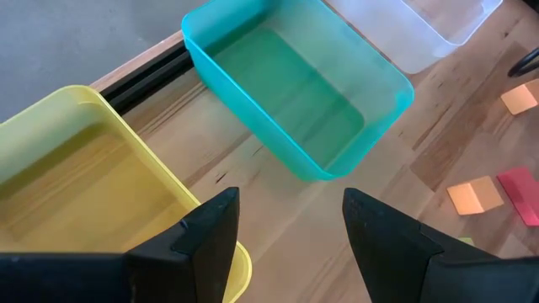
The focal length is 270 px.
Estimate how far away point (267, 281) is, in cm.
23.4
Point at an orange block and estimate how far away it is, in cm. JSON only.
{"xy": [474, 194], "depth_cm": 26.6}
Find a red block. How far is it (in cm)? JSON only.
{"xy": [519, 183], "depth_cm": 29.9}
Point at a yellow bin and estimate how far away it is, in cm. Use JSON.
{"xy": [93, 194], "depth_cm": 22.9}
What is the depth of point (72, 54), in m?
0.98
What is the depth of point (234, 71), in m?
0.29
